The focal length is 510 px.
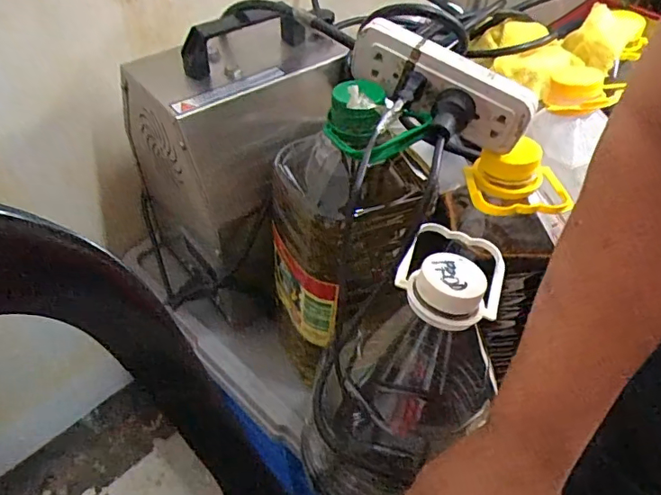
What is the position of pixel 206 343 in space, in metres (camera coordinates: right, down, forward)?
(-0.151, 0.117, 0.620)

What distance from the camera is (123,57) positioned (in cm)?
56.6

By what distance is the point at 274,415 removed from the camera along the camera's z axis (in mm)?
567

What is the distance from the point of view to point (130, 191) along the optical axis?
64.7 cm

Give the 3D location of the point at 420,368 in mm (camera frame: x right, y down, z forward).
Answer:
(72, 97, 405)

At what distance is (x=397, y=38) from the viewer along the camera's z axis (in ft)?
1.35

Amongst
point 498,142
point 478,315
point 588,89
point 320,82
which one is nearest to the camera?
point 478,315

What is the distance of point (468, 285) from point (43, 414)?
0.78 metres

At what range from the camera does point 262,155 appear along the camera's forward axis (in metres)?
0.52

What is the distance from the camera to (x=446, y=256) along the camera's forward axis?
0.39 metres

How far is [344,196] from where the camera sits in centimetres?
42.4

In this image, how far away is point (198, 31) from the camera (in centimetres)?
47.0

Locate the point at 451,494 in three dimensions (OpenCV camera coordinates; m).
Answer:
(0.080, 0.163, 0.335)

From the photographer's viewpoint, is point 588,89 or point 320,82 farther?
point 320,82

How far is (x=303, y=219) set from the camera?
438 millimetres

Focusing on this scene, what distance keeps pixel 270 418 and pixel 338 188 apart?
0.29 meters

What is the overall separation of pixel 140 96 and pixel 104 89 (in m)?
0.11

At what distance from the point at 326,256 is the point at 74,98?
13.71 inches

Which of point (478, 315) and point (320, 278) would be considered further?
point (320, 278)

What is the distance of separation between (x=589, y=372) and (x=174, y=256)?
0.54 m

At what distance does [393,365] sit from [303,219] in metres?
0.14

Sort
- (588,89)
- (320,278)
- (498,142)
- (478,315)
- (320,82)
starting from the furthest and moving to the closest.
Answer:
1. (320,82)
2. (588,89)
3. (320,278)
4. (498,142)
5. (478,315)

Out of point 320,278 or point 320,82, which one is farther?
point 320,82
